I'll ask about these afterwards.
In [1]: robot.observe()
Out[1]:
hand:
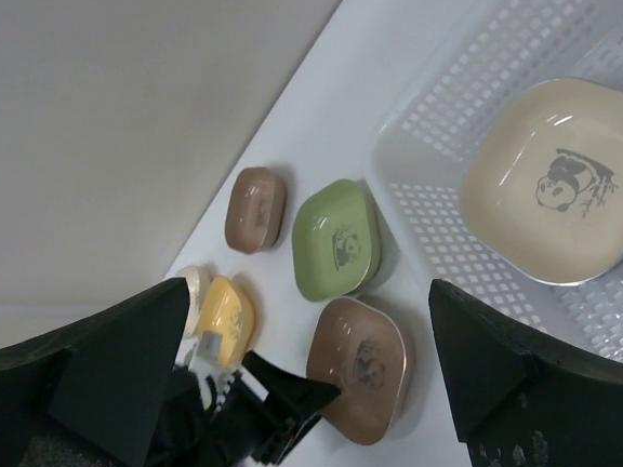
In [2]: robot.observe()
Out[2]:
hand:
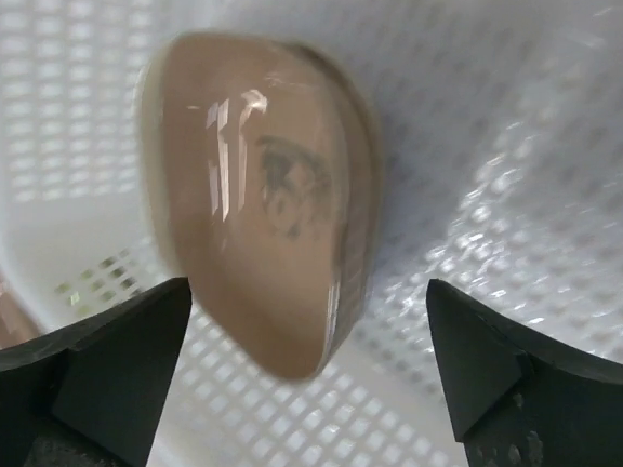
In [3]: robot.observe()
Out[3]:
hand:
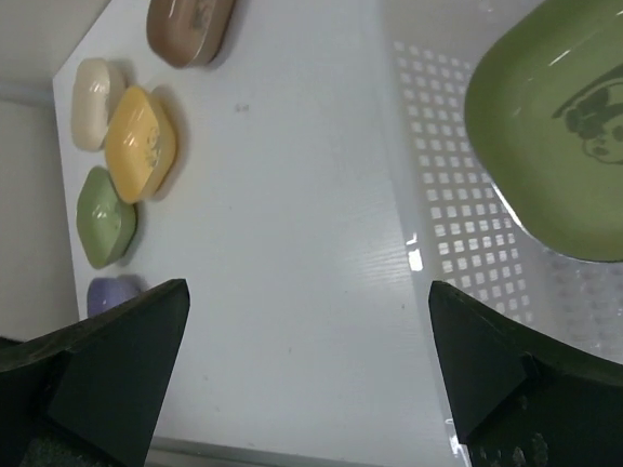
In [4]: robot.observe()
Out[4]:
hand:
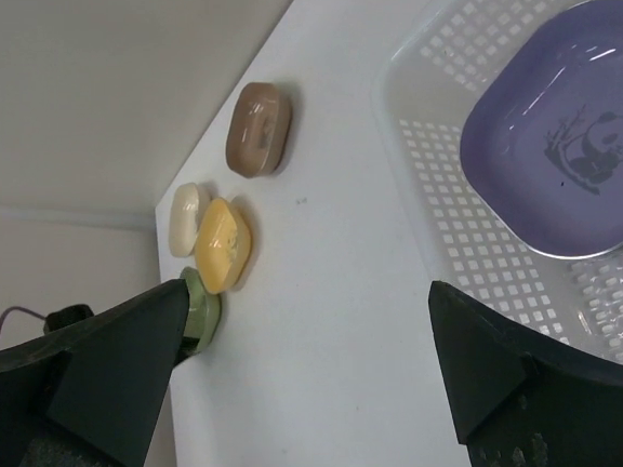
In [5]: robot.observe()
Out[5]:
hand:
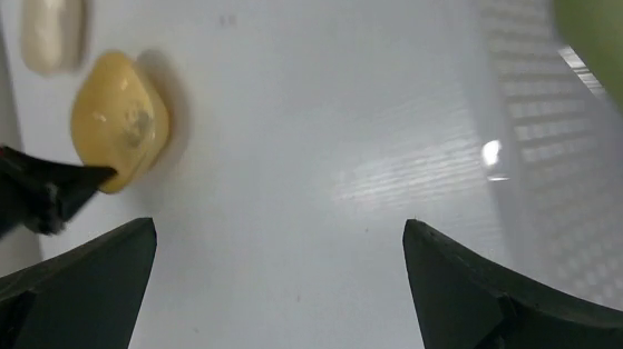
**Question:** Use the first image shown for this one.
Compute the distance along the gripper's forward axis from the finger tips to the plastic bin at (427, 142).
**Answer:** 0.243 m

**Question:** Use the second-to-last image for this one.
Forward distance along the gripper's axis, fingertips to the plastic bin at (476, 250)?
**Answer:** 0.106 m

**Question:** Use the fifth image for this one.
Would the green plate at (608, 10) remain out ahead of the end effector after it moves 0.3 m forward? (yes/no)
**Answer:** no

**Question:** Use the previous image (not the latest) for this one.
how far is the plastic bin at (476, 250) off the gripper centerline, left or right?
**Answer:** right by 0.114 m

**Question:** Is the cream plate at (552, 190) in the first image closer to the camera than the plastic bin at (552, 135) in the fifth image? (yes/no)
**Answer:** no

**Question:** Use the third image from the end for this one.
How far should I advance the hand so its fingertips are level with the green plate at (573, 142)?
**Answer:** 0.121 m

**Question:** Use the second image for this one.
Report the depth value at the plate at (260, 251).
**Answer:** 0.235 m

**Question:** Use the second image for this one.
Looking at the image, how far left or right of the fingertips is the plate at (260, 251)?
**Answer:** left by 0.029 m

